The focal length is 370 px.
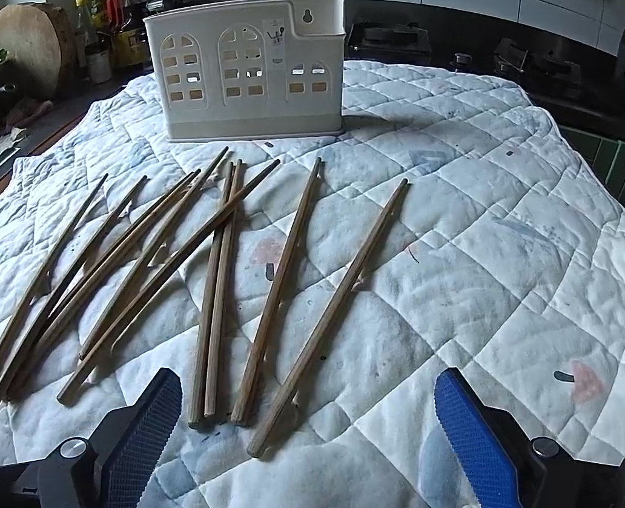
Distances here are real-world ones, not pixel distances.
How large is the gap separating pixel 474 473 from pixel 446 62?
90.8cm

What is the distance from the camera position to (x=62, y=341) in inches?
7.28

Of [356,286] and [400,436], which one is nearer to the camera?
[400,436]

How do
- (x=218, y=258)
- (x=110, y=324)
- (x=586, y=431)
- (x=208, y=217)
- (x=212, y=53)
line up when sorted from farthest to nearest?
(x=212, y=53)
(x=208, y=217)
(x=218, y=258)
(x=110, y=324)
(x=586, y=431)

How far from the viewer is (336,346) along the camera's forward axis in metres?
0.185

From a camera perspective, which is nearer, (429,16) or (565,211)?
(565,211)

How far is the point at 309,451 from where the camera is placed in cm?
14.4

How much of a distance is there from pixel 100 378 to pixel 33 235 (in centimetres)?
19.2

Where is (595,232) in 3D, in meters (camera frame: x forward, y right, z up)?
(0.253, 0.242, 0.022)

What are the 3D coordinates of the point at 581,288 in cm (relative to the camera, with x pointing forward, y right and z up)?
(20.8, 18.6, -2.1)

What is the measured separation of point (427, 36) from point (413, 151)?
62.5 cm

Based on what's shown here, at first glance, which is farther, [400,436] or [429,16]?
[429,16]

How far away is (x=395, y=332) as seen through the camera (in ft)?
0.625

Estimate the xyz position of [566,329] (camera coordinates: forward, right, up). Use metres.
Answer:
(0.185, 0.155, -0.043)

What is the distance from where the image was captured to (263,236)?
0.823 feet

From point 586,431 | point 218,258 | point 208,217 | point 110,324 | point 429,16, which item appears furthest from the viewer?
point 429,16

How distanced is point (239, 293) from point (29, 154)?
54.4 centimetres

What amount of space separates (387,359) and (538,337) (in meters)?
0.094

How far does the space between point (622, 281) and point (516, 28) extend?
110.6 cm

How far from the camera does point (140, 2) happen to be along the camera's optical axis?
28.48 inches

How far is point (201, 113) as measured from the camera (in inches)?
13.82

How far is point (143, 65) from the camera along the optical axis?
79.6cm

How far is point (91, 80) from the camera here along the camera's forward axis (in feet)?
2.487
